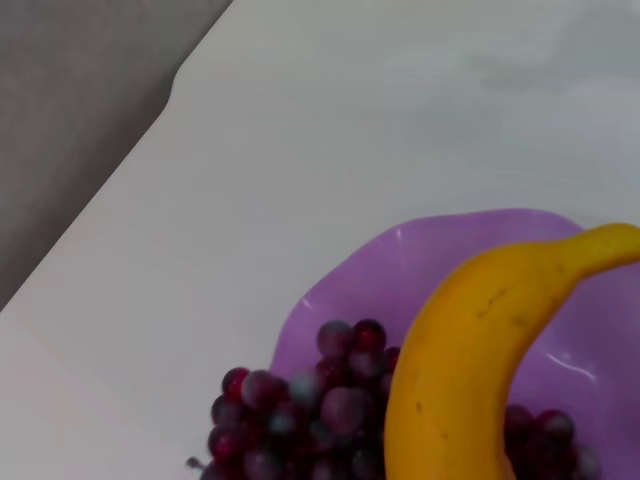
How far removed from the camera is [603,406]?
0.282 meters

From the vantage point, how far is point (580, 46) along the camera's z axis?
0.400 metres

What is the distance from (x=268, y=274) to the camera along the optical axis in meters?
0.412

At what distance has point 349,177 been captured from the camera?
0.427m

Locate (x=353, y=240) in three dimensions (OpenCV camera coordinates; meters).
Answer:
(0.026, -0.001, 0.396)

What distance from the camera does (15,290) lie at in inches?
21.64

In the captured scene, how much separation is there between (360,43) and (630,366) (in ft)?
1.071

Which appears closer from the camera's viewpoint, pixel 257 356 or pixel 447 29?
pixel 257 356

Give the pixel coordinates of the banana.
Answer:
[470, 371]

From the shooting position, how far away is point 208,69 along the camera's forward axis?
0.574 metres

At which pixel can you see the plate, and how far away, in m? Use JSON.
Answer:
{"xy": [420, 255], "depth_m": 0.349}

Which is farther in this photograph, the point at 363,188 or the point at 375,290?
the point at 363,188

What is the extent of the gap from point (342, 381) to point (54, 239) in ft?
1.269

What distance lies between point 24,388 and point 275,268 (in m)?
0.212

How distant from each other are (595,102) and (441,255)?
138 millimetres

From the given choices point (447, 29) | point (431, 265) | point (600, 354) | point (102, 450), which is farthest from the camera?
point (447, 29)

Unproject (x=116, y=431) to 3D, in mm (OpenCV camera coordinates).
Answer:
(-127, 122, 397)

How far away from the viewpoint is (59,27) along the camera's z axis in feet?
1.687

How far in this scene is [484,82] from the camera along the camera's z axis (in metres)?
0.419
